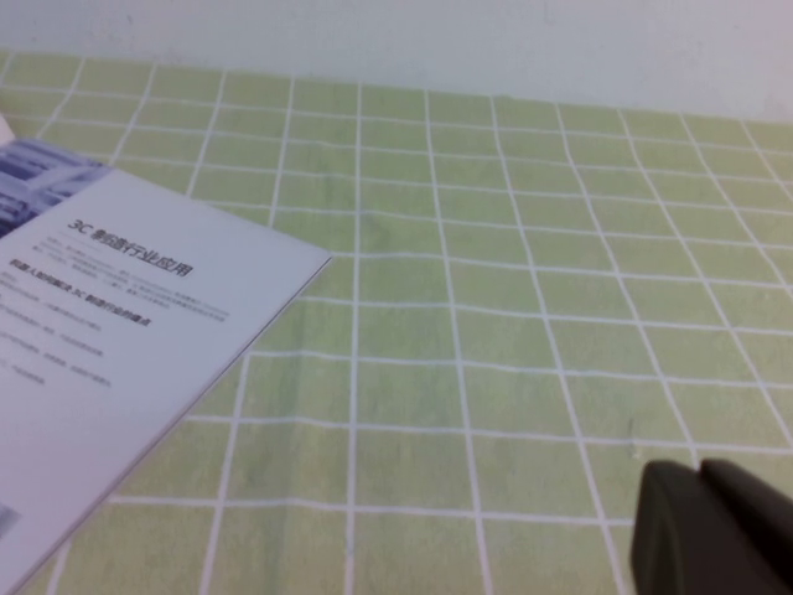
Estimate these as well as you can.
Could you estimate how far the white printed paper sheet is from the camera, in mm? The camera is 337 millimeters from the white printed paper sheet.
